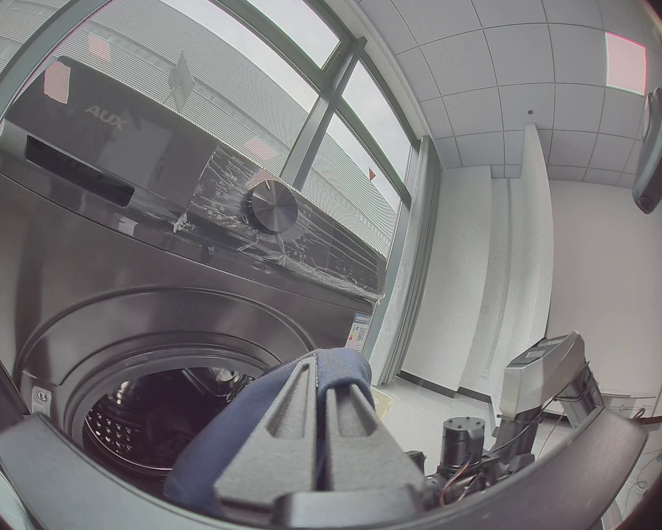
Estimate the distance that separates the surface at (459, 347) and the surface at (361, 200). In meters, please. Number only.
1.91
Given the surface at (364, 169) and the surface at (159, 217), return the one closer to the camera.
surface at (159, 217)
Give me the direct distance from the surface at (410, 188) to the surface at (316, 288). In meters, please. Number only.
2.35
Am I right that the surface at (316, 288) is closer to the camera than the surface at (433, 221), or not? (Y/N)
Y
